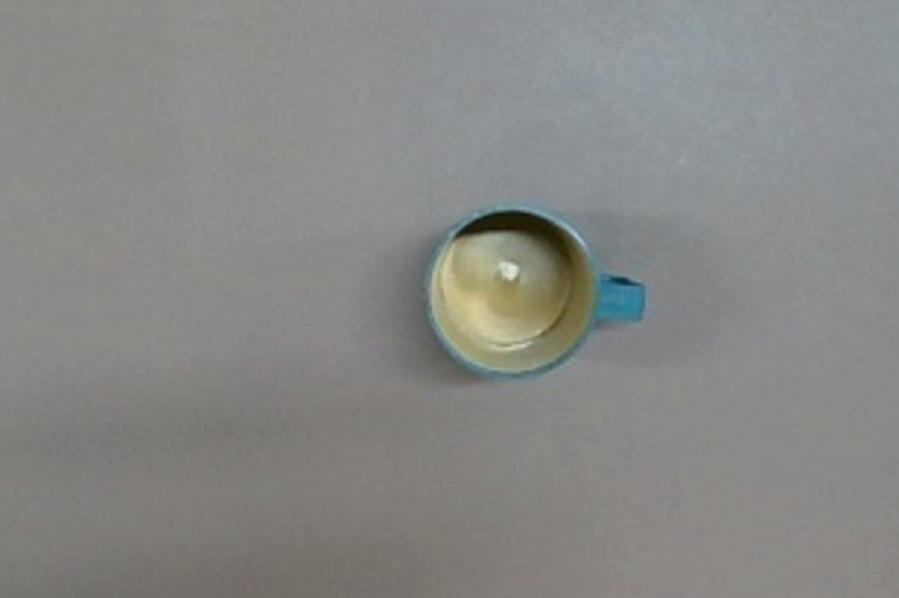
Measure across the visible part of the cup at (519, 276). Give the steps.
Real span ≈ 9.0 cm
Edge pixels: (481, 210), (565, 357)
Apparent span = √((565 - 481)² + (357 - 210)²) = 169 px
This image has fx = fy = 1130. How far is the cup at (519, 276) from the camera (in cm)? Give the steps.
Distance from the camera = focal length × real span / apparent span = 1130 × 9.0 / 169 = 60.2 cm
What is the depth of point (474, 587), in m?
0.665
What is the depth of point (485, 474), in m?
0.650
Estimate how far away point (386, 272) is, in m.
0.627
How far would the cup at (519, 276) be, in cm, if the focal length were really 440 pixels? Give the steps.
Distance from the camera = focal length × real span / apparent span = 440 × 9.0 / 169 = 23.4 cm
